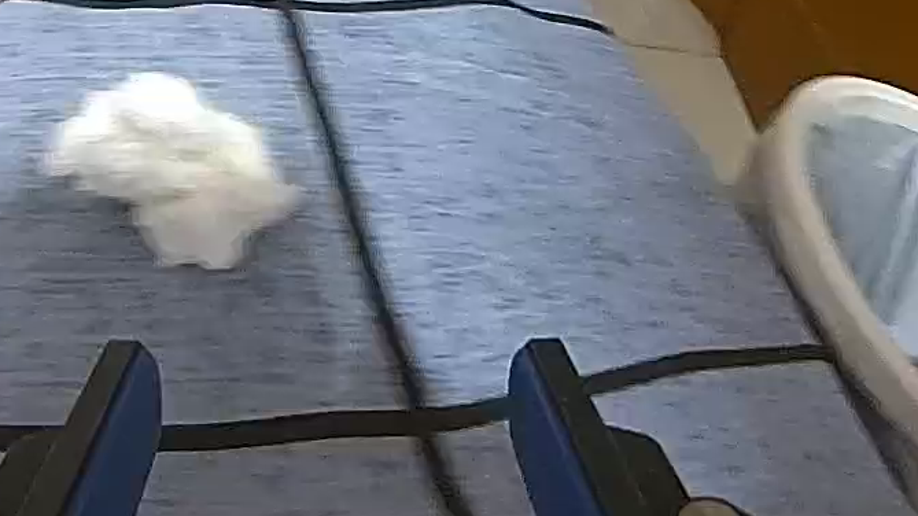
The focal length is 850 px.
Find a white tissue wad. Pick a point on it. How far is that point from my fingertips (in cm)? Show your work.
Where the fingertips would meet: pixel (338, 358), depth ~ 13.1 cm
White tissue wad: pixel (194, 173), depth ~ 19.1 cm
Forward = object depth - fingertip depth = 19.1 - 13.1 = 6.0 cm
Right of the fingertips ~ -3.3 cm
Down from the fingertips ~ -2.7 cm
Total distance = sqrt(forward**2 + right**2 + down**2) = sqrt(6.0**2 + (-3.3)**2 + (-2.7)**2) = 7.4 cm
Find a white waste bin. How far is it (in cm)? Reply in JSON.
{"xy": [910, 235], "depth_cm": 38.8}
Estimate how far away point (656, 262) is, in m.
0.24
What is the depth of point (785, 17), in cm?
124.5
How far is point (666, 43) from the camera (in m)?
1.44
